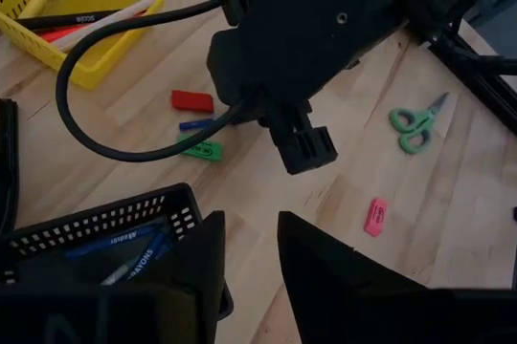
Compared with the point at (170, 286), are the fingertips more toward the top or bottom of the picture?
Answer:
top
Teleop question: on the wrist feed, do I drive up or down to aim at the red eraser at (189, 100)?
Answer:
up
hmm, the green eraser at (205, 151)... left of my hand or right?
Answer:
left
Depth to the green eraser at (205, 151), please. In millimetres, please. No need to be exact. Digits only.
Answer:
333
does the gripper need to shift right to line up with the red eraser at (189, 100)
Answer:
no
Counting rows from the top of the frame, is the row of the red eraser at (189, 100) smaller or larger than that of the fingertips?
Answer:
smaller
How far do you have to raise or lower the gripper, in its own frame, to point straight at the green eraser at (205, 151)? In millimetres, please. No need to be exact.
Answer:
35 down
